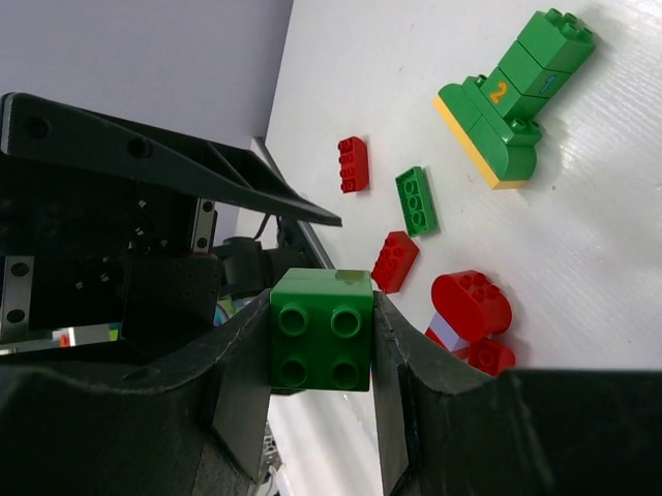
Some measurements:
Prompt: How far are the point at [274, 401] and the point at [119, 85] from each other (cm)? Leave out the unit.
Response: 67.4

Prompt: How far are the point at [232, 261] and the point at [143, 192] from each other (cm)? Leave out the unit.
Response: 37.6

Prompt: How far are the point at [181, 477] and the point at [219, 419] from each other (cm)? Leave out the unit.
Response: 1.1

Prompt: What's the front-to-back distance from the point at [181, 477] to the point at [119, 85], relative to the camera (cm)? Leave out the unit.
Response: 55.7

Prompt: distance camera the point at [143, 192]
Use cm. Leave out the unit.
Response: 18.2

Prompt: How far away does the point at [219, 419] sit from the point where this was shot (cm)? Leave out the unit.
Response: 7.3

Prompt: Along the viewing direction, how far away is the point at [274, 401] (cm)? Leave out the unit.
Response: 88.4

